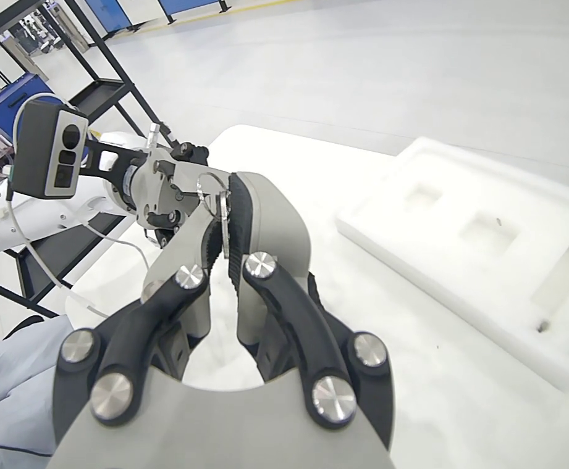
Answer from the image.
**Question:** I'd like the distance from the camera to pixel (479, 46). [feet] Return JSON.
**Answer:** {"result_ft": 5.2}

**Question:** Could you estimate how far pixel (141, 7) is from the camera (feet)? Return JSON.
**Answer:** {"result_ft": 14.6}

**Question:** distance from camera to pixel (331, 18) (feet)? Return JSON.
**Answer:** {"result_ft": 7.9}

